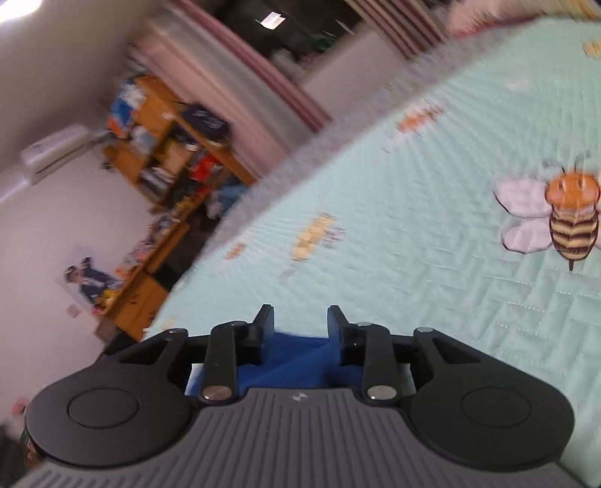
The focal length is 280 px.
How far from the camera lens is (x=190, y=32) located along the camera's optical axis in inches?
71.97

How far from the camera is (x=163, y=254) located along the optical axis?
73.34 inches

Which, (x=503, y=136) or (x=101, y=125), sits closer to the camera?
(x=503, y=136)

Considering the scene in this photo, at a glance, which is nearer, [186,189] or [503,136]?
[503,136]

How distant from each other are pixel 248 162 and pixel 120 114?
138.2cm

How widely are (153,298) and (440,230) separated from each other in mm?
1800

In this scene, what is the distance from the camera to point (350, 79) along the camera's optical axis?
2.003 m

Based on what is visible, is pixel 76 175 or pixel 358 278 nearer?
pixel 358 278

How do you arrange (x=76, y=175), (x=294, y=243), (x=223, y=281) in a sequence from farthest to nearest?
1. (x=76, y=175)
2. (x=223, y=281)
3. (x=294, y=243)

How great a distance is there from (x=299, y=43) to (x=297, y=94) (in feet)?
2.514

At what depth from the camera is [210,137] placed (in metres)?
2.140

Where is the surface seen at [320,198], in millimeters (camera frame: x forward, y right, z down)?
(559, 38, -95)

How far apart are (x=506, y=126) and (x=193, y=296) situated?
33.54 inches

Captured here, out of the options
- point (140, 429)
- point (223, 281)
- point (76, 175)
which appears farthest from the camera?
point (76, 175)

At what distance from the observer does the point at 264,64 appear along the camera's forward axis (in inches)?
77.46

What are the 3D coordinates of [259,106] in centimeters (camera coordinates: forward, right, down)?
(215.5, -35.3, -117.7)

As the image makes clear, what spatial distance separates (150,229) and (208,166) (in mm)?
809

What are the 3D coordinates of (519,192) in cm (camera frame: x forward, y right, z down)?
(17.6, 17.9, -4.4)

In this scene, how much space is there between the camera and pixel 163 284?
174.8 centimetres

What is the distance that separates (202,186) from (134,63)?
1560 millimetres

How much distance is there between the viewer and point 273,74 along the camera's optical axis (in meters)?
2.010

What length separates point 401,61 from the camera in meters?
1.752

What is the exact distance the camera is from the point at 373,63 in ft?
6.181
